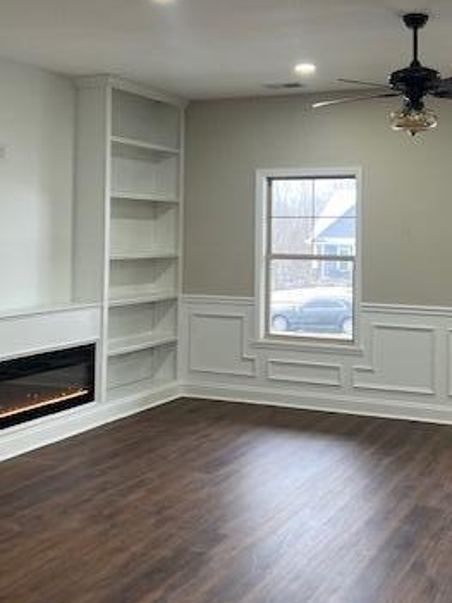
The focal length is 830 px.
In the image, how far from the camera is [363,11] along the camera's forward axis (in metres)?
4.37

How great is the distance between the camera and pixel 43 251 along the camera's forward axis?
6438mm

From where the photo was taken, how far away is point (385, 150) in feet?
22.2

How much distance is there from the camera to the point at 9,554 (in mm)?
4038

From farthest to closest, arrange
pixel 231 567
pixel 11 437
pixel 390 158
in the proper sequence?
1. pixel 390 158
2. pixel 11 437
3. pixel 231 567

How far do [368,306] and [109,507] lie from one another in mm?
3087

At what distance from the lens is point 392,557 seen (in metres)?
3.98

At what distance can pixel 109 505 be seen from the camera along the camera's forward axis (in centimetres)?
470

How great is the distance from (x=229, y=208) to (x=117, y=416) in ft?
6.79

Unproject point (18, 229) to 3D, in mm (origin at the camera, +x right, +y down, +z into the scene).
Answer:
(-1520, -534, 6141)

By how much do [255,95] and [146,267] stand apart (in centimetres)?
183

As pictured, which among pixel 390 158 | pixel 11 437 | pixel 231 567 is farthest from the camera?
pixel 390 158

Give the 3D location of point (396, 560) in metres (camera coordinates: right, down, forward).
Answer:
(0.79, 1.18, 3.94)

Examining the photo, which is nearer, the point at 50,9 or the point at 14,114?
the point at 50,9

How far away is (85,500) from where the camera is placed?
4799 millimetres

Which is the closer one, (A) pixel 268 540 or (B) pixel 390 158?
(A) pixel 268 540

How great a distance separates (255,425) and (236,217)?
191cm

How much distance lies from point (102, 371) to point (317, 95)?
2.93 m

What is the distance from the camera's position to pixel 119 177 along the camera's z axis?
23.4ft

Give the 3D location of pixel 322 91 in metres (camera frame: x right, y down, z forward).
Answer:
(0.82, -1.79, 6.96)

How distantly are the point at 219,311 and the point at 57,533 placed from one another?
3.52 m

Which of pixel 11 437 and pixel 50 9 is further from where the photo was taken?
pixel 11 437

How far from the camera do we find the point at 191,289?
7.69 metres
